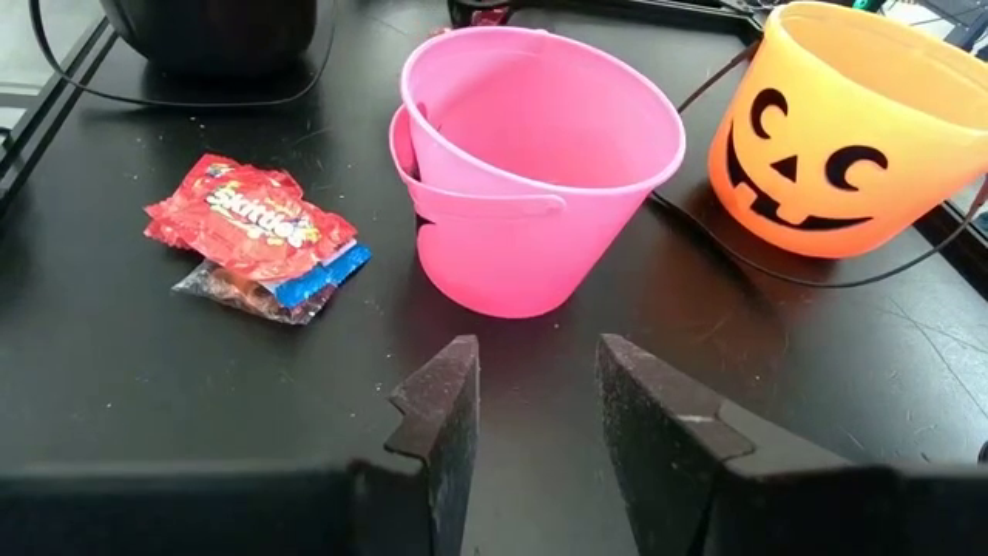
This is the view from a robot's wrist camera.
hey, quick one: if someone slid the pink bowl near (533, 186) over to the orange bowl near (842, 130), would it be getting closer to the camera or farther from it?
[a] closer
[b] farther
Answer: b
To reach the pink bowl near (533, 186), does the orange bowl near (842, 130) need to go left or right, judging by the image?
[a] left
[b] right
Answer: a
